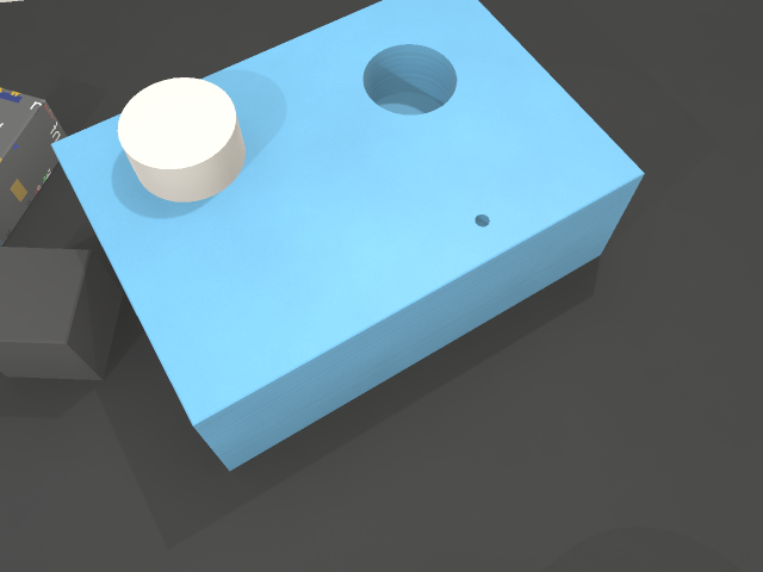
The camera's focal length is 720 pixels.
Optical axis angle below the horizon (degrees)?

63°.

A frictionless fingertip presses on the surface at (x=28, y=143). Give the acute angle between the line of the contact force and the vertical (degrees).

90°.

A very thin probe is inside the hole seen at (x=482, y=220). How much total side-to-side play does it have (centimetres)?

0.5 centimeters.

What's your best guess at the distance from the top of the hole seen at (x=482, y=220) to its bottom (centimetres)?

0.5 centimeters.

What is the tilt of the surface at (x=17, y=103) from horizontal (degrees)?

0°.

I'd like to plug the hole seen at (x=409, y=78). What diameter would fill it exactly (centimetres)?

3.6 centimeters.

